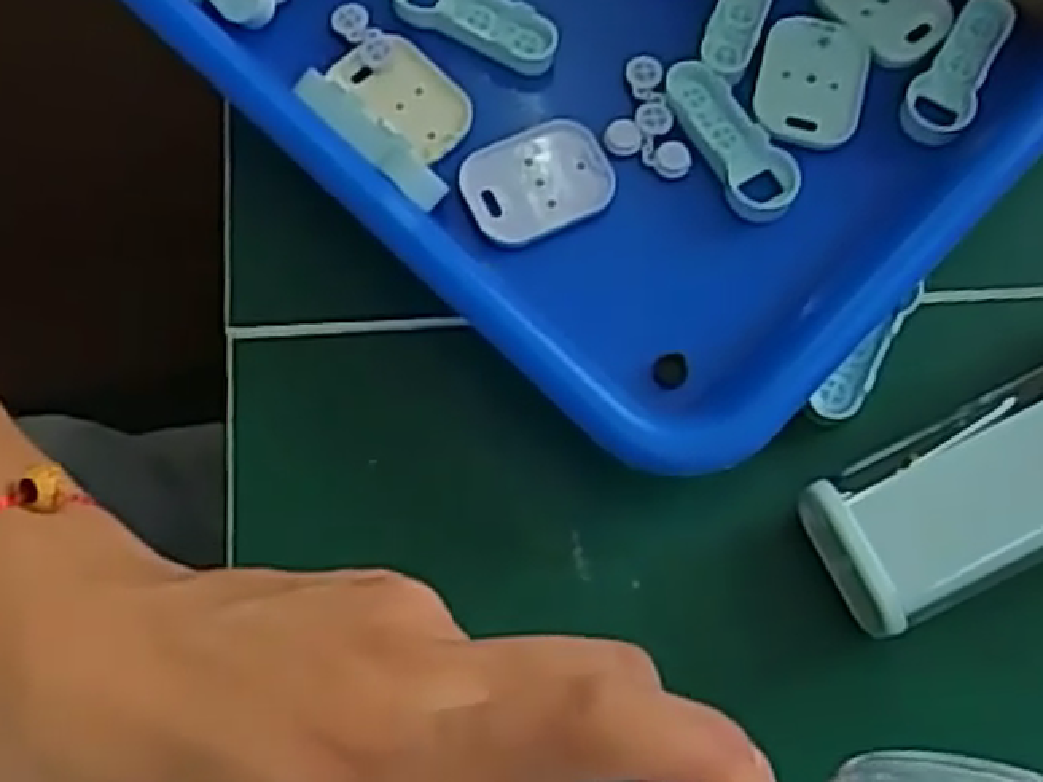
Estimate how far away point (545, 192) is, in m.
0.337
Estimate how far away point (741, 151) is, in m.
0.338
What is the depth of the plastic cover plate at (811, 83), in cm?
35.0
